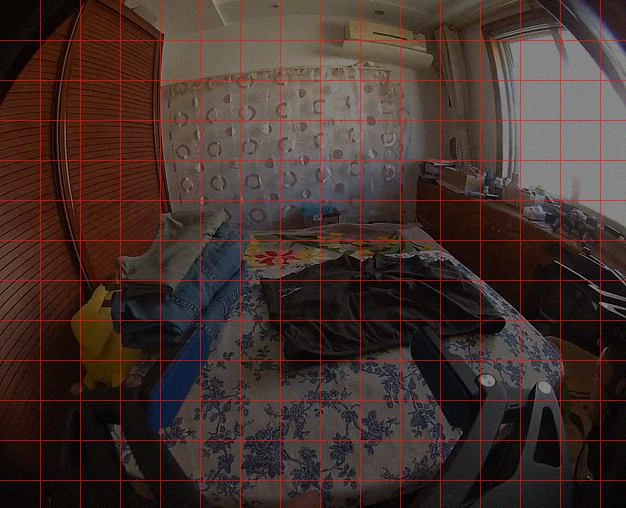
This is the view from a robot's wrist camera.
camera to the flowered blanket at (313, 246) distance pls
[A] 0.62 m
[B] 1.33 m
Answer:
B
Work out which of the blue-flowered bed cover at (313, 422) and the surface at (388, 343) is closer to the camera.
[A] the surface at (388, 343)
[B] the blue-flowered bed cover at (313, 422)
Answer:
B
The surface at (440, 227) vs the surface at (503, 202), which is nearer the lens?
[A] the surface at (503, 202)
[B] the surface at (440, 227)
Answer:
A
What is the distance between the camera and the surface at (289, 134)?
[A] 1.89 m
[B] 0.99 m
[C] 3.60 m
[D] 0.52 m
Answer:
A
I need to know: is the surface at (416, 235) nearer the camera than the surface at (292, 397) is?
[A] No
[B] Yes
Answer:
A
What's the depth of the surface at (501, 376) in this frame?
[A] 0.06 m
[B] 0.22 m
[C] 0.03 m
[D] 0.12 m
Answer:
B
